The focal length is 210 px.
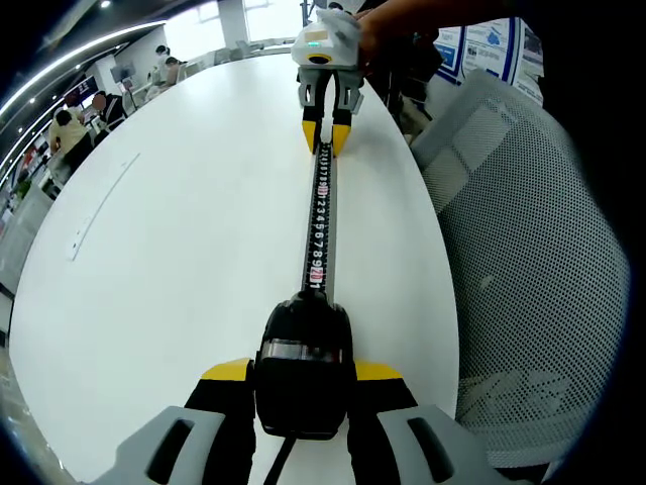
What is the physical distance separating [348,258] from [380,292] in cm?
4.4

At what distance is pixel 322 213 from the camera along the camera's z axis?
0.743ft

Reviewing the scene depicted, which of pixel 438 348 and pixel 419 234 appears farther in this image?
pixel 419 234

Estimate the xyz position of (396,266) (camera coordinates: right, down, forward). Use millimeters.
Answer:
(82, 10, 196)

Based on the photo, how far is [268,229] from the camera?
22.1 centimetres

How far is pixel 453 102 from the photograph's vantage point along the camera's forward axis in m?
0.210

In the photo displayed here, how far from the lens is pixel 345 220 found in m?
0.224

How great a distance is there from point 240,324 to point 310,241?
10.2cm

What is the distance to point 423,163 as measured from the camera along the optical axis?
291mm

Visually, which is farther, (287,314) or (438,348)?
(438,348)

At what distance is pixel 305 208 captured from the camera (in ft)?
0.764

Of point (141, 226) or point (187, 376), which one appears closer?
point (187, 376)

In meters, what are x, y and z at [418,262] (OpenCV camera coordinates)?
(0.108, 0.006, 0.197)

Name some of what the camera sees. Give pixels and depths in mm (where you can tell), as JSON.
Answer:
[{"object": "black tape measure", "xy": [304, 369], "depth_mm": 78}, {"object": "mesh chair", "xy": [525, 254]}]

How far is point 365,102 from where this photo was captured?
15.91 inches

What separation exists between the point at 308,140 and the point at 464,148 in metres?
0.223

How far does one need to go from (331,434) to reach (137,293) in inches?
9.56

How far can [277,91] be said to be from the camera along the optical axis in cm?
46.3
